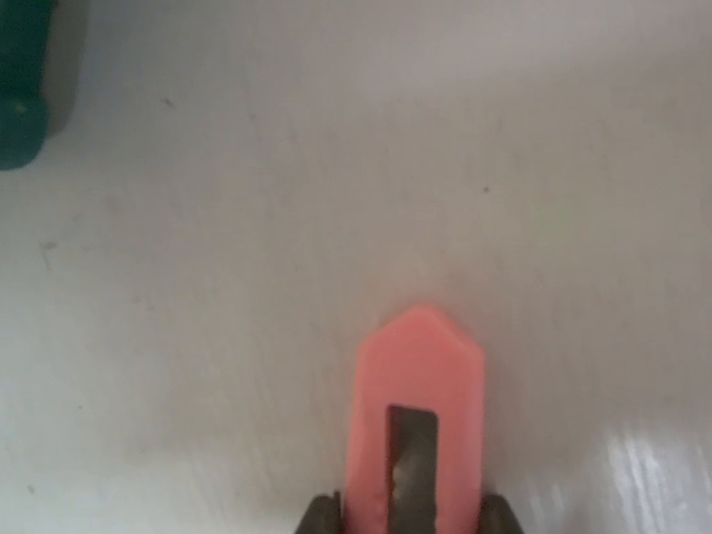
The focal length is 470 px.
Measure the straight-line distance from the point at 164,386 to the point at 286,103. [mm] 62 millimetres
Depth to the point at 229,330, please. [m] 0.099 metres
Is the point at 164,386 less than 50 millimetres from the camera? nope
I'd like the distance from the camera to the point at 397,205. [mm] 85 millimetres
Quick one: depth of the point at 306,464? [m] 0.103 metres
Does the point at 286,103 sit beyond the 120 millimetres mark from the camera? nope
